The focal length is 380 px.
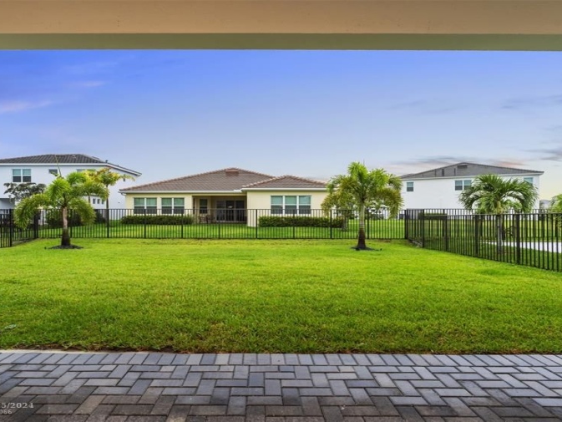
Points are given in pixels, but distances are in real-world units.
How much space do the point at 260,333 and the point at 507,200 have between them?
12.0 metres

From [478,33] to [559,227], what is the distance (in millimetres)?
7456

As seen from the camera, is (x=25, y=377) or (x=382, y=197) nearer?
(x=25, y=377)

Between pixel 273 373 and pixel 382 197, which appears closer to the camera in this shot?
pixel 273 373

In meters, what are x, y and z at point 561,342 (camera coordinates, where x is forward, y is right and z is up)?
(4.09, 2.87, -1.35)

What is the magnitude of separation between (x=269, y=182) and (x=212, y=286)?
772 inches

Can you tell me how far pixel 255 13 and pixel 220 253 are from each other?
9153 millimetres

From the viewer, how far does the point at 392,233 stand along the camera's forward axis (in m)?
17.9

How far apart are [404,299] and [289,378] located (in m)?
3.11

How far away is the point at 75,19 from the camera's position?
3146 millimetres

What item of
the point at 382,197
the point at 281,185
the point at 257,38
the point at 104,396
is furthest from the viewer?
the point at 281,185

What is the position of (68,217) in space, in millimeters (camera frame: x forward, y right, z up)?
(16197, -9365, -300)

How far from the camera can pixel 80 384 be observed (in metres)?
2.95

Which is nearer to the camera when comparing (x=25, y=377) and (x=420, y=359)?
(x=25, y=377)

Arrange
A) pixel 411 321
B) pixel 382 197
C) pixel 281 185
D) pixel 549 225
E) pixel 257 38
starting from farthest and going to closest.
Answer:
1. pixel 281 185
2. pixel 382 197
3. pixel 549 225
4. pixel 411 321
5. pixel 257 38

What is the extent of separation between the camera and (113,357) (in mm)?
3493

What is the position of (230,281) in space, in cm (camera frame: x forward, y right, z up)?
(708, -97, -132)

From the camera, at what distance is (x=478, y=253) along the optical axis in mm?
11300

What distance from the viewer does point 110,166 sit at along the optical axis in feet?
110

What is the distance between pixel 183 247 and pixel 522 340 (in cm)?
1147

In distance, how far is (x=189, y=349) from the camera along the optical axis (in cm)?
374

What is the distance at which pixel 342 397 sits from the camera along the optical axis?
2.88 metres

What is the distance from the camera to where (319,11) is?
10.7 ft
